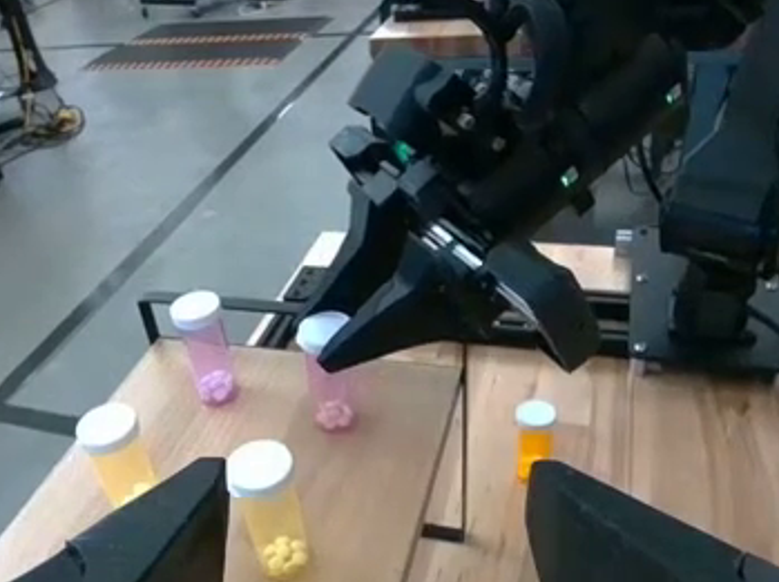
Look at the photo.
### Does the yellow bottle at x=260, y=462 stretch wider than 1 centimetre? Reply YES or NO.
YES

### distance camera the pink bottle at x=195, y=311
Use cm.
The camera is 37.4 centimetres from the pink bottle at x=195, y=311.

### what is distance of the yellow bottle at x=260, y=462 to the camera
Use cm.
28.0 centimetres or so.

